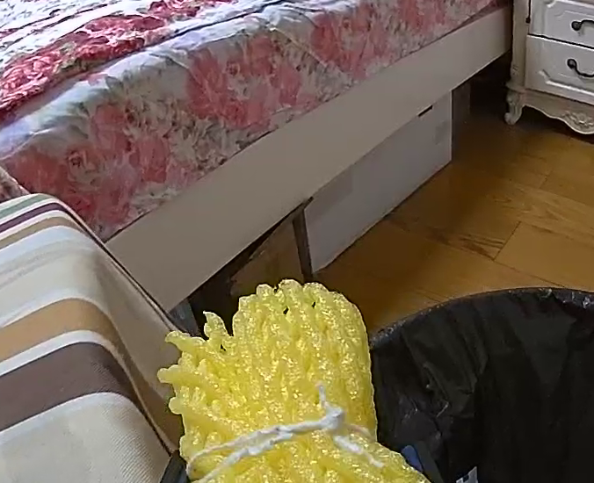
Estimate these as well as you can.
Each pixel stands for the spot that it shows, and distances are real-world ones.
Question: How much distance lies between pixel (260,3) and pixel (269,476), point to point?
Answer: ~828 mm

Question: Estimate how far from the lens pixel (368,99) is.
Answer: ~1044 mm

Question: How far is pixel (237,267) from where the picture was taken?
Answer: ~942 mm

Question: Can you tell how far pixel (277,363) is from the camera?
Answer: ~111 mm

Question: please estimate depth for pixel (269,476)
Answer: ~88 mm

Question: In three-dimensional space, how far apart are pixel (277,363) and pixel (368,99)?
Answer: ~994 mm

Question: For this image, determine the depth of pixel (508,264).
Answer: ~1138 mm

